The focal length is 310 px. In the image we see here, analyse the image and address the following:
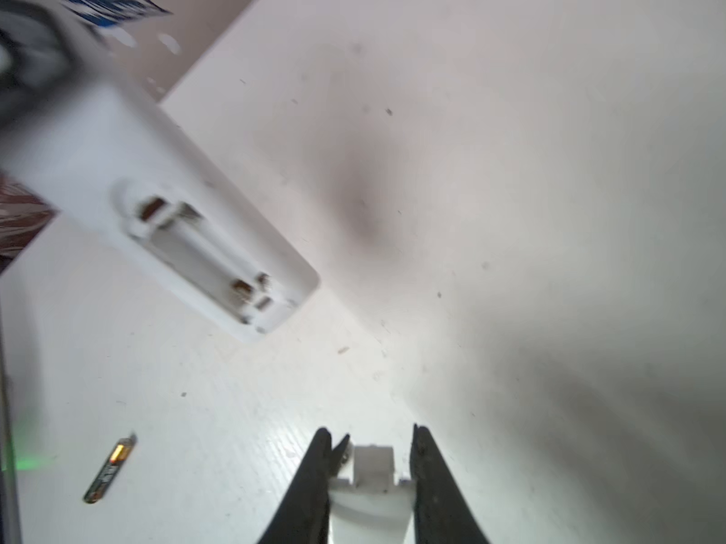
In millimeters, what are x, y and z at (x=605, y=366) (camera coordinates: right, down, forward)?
(124, 45, 152)

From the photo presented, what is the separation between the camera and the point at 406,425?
178mm

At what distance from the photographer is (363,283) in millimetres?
218

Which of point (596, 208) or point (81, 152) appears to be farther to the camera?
point (596, 208)

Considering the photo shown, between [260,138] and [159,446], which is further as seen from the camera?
[260,138]

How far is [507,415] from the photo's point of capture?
0.528 feet

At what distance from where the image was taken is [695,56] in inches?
7.26

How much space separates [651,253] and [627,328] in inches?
1.67

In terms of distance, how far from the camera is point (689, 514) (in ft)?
0.413

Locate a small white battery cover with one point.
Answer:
[372,470]

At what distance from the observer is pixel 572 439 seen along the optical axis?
0.486 feet

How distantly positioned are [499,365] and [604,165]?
13.4 centimetres

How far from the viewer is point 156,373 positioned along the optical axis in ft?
0.859

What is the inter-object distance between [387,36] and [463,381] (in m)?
0.304

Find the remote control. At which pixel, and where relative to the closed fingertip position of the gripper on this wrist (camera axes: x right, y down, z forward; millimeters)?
(202, 250), offset (-68, -58, 33)

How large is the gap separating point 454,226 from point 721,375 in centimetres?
14.4

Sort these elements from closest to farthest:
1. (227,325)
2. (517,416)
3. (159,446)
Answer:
(227,325)
(517,416)
(159,446)

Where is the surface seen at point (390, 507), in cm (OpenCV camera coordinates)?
(0.7, 5.7, 8.0)

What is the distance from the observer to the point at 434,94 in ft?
0.826
